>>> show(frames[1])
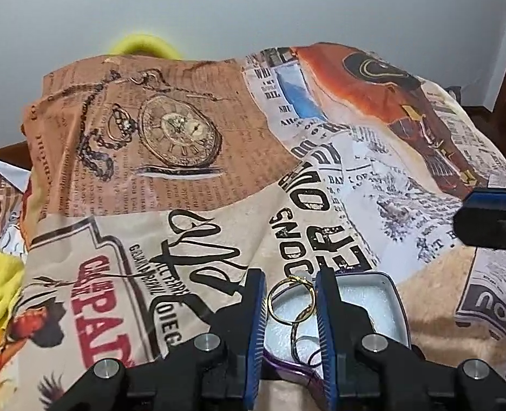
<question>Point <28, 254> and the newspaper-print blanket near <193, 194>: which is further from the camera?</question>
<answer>the newspaper-print blanket near <193, 194></answer>
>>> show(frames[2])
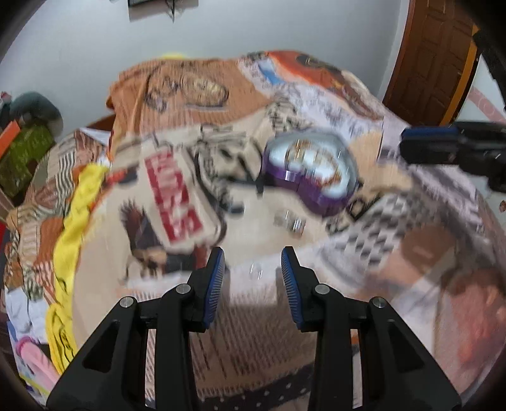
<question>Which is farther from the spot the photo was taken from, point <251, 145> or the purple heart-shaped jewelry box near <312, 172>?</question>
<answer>point <251, 145></answer>
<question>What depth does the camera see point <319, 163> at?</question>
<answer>~19.5 cm</answer>
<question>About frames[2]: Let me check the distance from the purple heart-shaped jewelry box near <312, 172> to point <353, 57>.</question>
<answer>~184.1 cm</answer>
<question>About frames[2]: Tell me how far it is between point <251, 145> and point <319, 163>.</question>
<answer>~8.2 cm</answer>
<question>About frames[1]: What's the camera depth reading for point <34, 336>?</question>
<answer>~19.4 cm</answer>
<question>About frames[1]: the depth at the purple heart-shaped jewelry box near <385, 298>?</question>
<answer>~20.9 cm</answer>
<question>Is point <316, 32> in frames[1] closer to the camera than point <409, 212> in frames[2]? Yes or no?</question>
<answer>no</answer>
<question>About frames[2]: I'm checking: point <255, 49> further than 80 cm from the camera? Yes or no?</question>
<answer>yes</answer>
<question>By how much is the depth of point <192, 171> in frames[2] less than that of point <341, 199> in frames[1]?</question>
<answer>13.2 cm</answer>
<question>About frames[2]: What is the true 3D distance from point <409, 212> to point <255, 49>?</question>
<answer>~137.8 cm</answer>
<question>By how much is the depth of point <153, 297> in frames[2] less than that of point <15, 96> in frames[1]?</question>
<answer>91.7 cm</answer>
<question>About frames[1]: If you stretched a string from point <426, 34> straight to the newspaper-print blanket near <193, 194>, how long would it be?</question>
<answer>~159.0 cm</answer>
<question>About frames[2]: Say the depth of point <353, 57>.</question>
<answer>~120.0 cm</answer>
